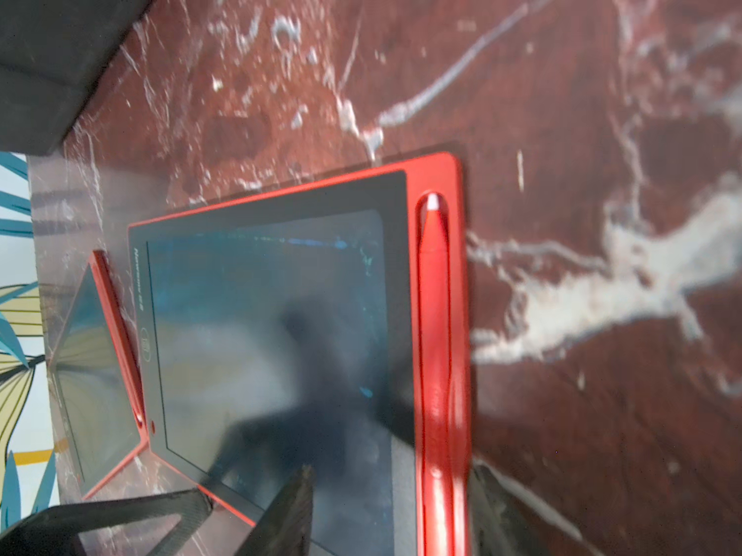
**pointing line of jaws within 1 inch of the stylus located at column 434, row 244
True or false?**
False.

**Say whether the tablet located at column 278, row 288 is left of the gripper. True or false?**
True.

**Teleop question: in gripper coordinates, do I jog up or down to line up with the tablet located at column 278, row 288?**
Up.

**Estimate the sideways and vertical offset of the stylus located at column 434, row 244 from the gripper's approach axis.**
0.012 meters right and 0.058 meters up.

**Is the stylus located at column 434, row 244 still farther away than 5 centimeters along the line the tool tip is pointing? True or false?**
False.

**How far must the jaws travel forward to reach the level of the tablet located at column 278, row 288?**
0.056 meters.

